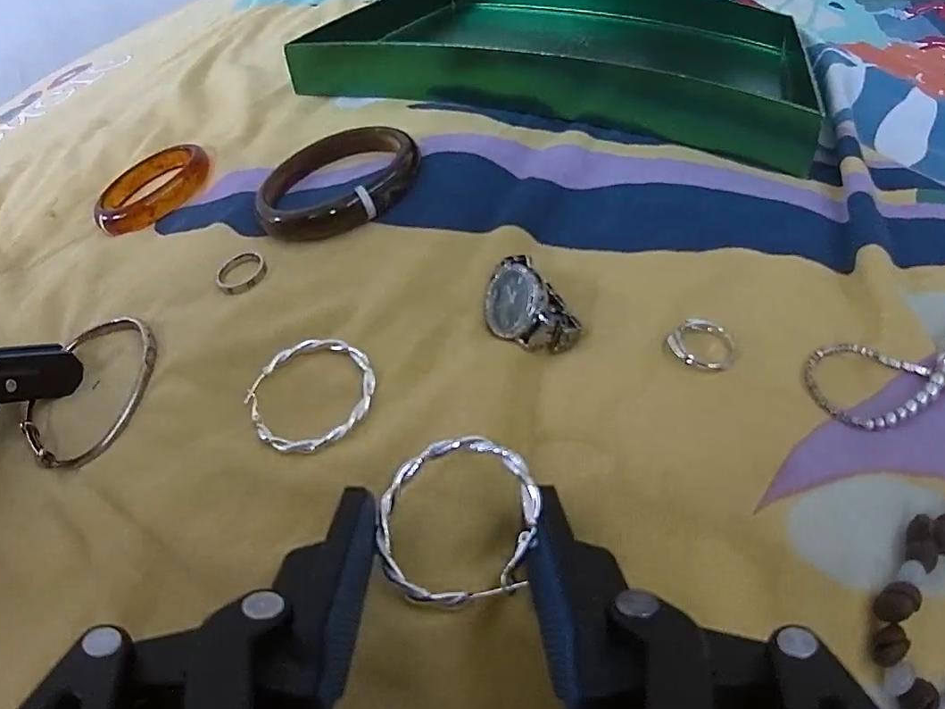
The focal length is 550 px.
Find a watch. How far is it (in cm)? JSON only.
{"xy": [530, 309], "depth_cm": 16.7}
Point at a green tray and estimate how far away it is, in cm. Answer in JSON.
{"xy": [548, 68], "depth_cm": 23.1}
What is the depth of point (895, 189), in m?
0.180
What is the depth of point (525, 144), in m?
0.234
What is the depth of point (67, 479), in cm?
14.7
